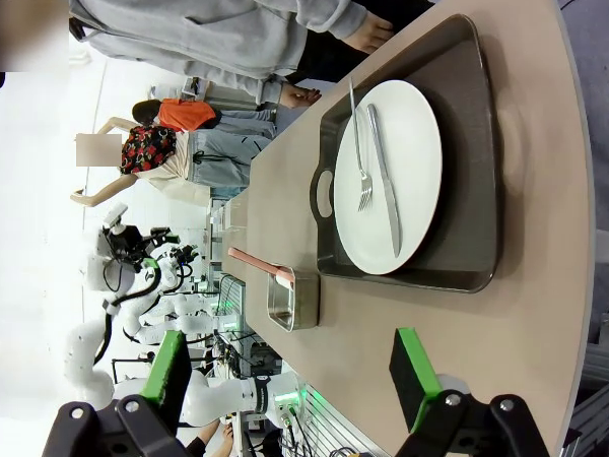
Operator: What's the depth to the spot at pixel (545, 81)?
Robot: 26.0 cm
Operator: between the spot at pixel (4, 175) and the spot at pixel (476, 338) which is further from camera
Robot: the spot at pixel (4, 175)
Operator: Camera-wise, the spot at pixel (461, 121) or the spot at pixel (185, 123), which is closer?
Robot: the spot at pixel (461, 121)
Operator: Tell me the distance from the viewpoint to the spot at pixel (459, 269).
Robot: 36.1 cm
